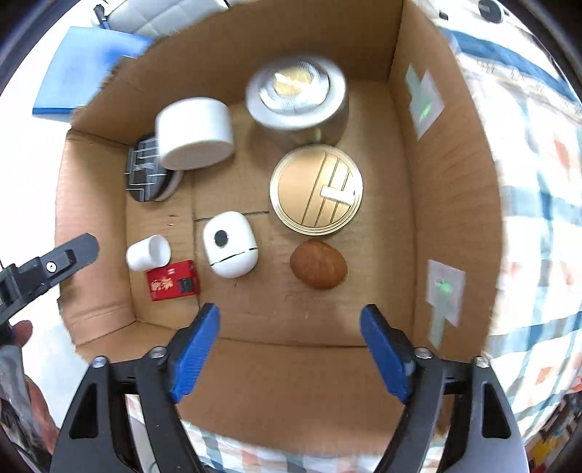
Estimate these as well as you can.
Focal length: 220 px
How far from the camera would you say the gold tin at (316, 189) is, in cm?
about 13.9 cm

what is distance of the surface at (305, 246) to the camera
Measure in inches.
about 6.4 in

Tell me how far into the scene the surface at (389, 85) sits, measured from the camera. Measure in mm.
about 145 mm

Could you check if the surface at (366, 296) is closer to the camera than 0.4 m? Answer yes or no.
yes

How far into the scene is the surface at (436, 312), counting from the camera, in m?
about 0.123 m

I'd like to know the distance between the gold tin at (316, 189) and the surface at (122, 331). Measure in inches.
about 10.1 in

